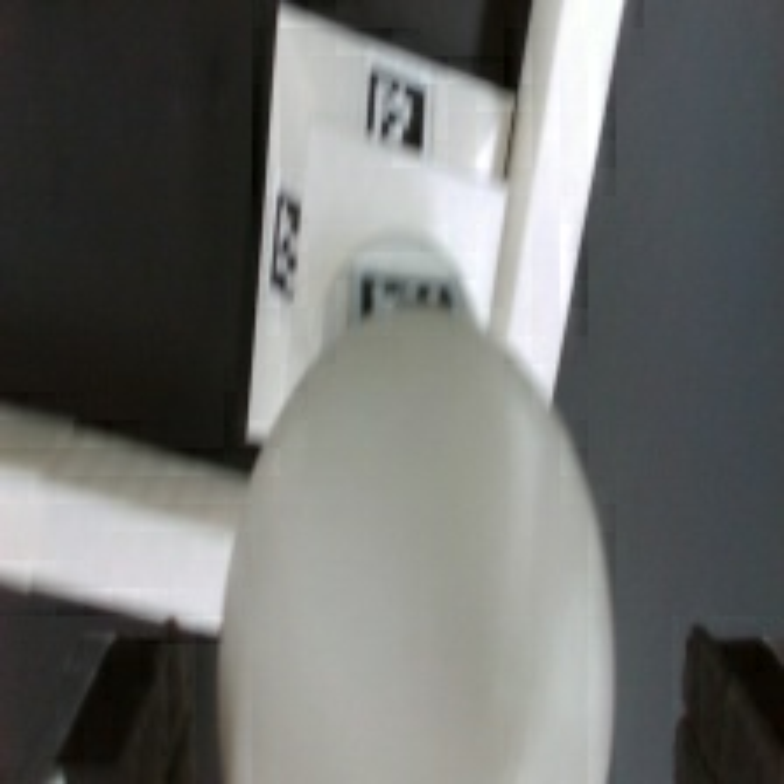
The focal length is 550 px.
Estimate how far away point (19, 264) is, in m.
0.200
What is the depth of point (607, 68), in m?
0.180
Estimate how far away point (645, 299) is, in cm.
23.0
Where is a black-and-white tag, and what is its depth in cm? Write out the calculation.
Pixel: (397, 103)
Endpoints: (369, 108), (425, 108)
Span in the image = 425 - 369 = 56 px
True span ≈ 2.0 cm
Depth = focal length · true span / span in the image = 550 · 2.0 / 56 = 19.6 cm
